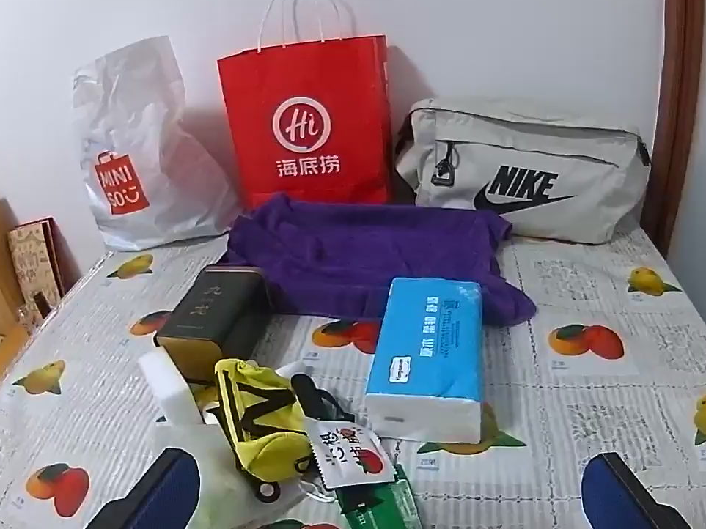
Which way should the gripper drift, left or right, to steer clear of the white Miniso bag at (155, 187)?
Right
If you rescaled a life-size picture of the grey Nike bag at (559, 174) to the real size of the blue tissue pack, would it get smaller?
Yes
Would the blue tissue pack overhang the gripper more than the white Miniso bag at (155, 187) does?
No
Suppose the grey Nike bag at (559, 174) gets bumped rightward in the photo. Does that move it toward the centre?
No
